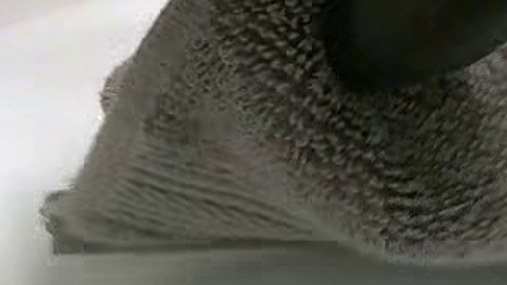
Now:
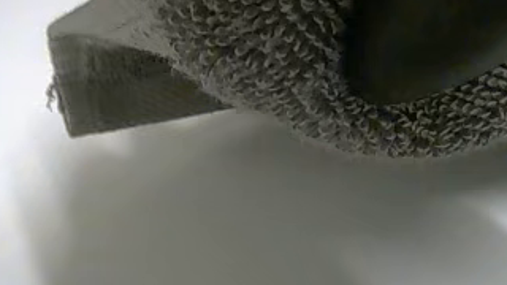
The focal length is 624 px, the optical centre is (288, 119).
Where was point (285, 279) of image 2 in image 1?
out of view
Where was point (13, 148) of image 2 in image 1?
out of view
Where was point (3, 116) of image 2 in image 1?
out of view
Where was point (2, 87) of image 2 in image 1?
out of view
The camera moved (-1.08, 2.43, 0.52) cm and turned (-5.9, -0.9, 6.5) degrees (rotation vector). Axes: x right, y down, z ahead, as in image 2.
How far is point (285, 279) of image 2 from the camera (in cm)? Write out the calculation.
In image 1: out of view, so can't triangulate
Depth ≈ 14.2 cm
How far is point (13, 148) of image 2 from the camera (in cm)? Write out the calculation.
In image 1: out of view, so can't triangulate
Depth ≈ 22.5 cm
